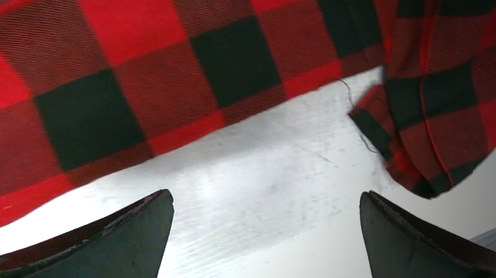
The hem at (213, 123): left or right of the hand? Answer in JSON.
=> {"result": "left"}
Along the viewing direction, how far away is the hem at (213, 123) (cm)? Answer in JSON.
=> {"result_cm": 19.2}
